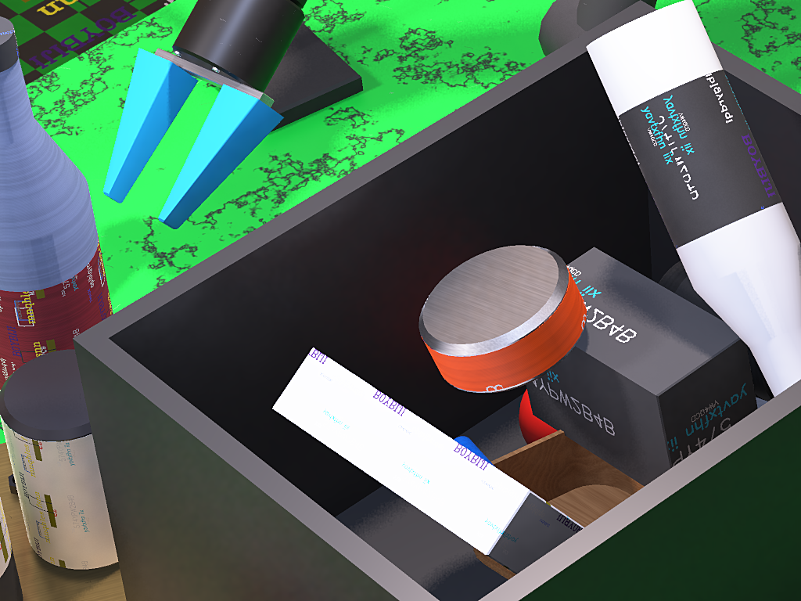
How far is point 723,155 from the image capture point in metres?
1.67

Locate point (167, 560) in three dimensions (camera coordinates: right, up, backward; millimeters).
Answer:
(-123, -137, -1731)

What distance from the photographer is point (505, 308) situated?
170.6cm

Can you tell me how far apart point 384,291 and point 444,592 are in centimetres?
17.1

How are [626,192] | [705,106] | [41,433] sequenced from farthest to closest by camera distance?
1. [626,192]
2. [41,433]
3. [705,106]

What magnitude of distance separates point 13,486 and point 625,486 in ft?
1.19

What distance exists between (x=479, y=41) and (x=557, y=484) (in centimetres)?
48.8

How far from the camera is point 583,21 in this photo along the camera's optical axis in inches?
79.37

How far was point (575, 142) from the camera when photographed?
1860 millimetres

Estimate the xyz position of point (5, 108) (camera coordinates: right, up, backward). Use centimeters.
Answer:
(-21.3, 10.4, -176.8)

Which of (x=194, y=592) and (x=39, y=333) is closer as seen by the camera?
(x=194, y=592)

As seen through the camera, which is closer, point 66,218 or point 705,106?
point 705,106

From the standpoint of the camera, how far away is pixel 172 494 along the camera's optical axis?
167.9cm

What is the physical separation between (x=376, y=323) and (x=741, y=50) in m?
0.47

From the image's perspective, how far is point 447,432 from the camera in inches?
75.18

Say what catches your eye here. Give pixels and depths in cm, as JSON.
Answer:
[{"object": "can", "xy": [56, 463], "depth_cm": 180.5}]

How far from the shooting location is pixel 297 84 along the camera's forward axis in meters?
2.17

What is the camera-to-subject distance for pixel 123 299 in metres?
2.04
